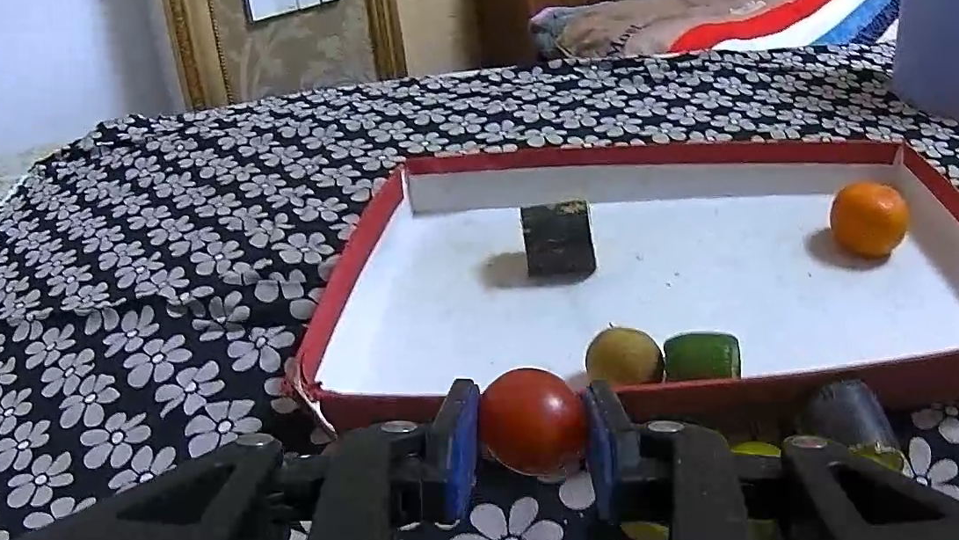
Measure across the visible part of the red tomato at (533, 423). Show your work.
True size ≈ 2.3 cm
Opposite edges: (532, 475), (535, 368)
Size in pixels = sqrt((535 - 532)^2 + (475 - 368)^2) = 107 px
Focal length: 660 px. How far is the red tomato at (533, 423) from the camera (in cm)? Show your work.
Distance from the camera = focal length * true size / size in pixels = 660 * 2.3 / 107 = 14.2 cm
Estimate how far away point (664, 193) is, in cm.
38.7
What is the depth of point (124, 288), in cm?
36.1
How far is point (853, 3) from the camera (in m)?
1.609
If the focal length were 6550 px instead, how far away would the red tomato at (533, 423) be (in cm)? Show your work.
Distance from the camera = focal length * true size / size in pixels = 6550 * 2.3 / 107 = 140.8 cm
